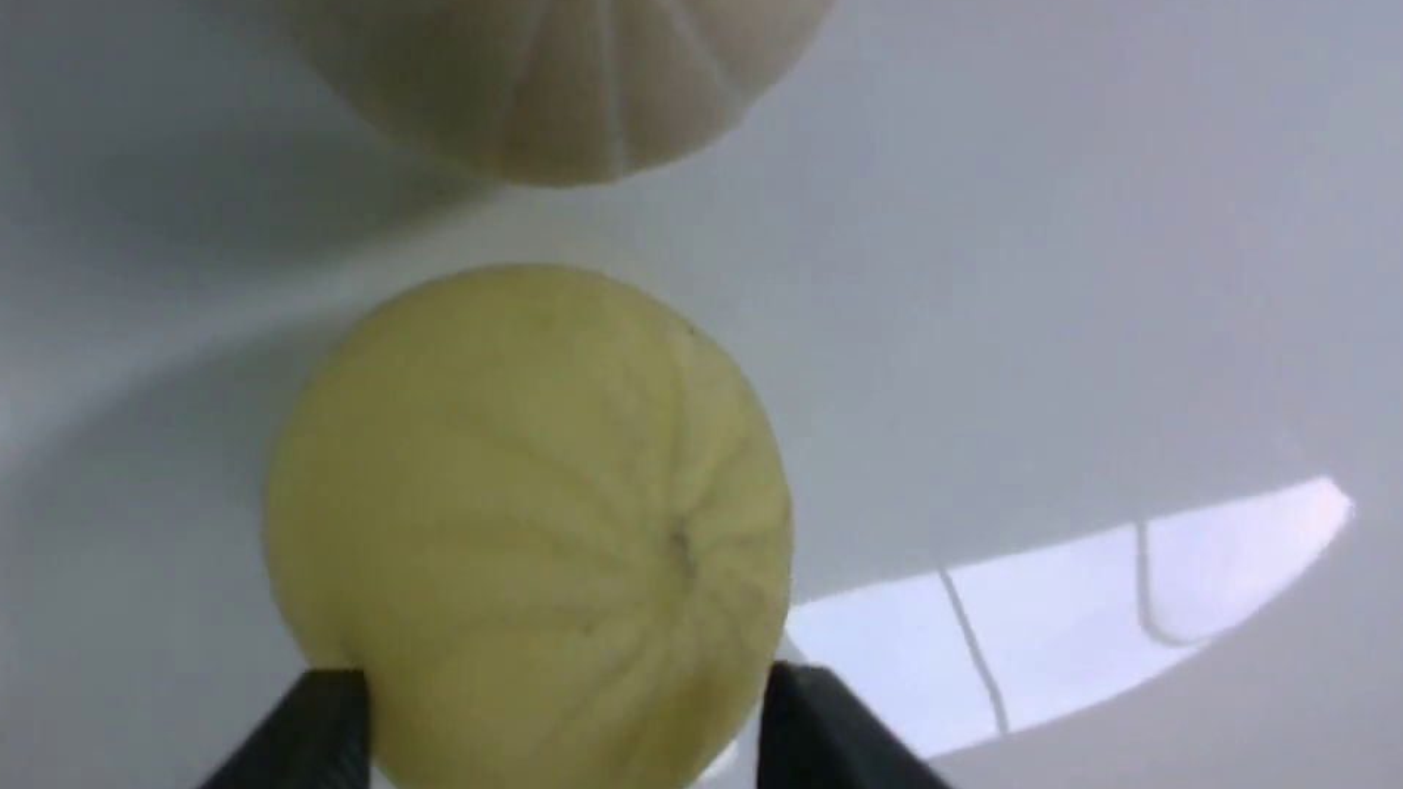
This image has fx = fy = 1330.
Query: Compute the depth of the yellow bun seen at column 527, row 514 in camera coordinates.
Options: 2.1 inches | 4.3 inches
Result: 4.3 inches
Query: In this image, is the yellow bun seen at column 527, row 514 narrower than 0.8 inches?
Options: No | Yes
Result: No
